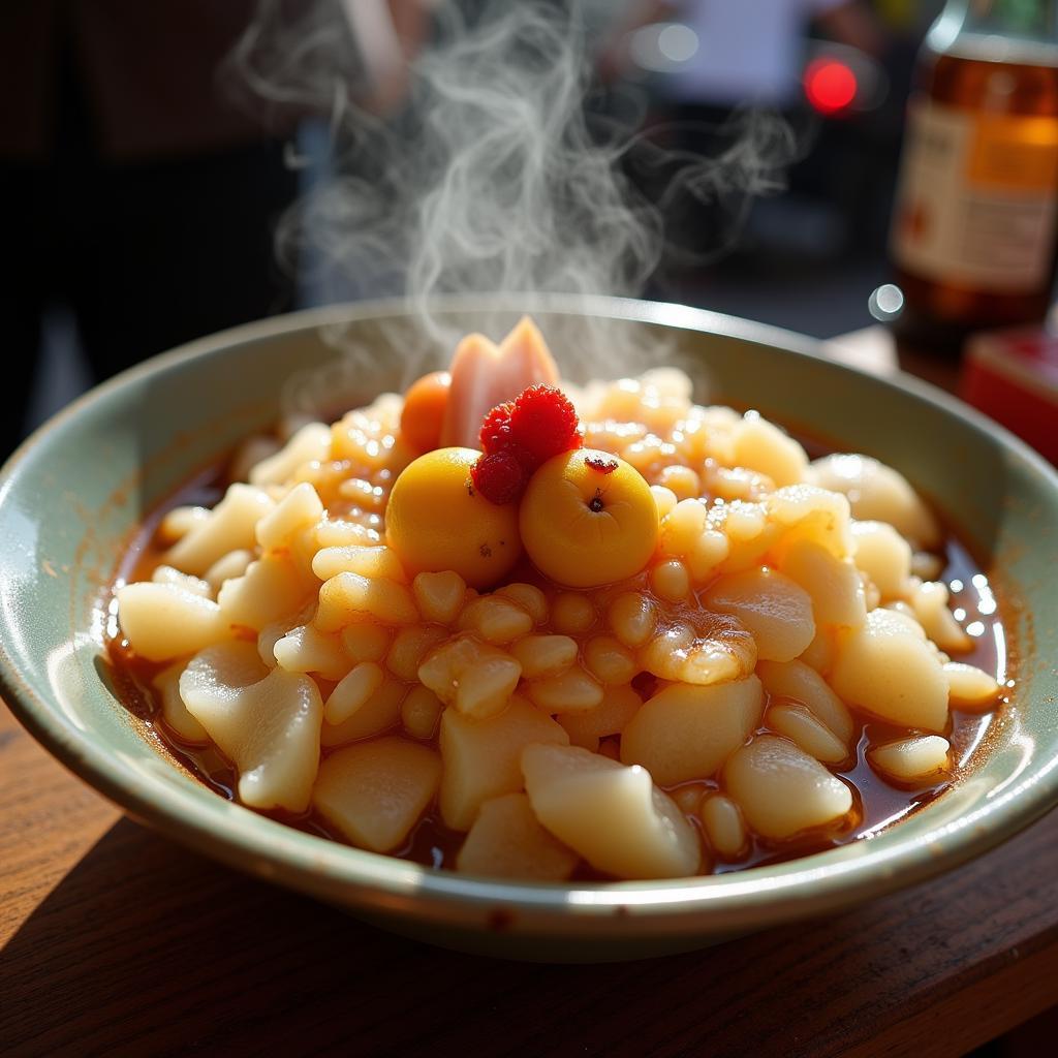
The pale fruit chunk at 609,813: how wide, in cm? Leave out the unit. 1.9
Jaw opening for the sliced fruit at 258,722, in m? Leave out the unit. 0.023
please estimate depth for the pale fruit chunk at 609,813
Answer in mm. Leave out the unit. 299
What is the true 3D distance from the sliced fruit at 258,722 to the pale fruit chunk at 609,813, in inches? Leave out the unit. 2.9
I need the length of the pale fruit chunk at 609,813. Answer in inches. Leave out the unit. 1.5
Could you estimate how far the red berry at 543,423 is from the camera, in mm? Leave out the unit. 336
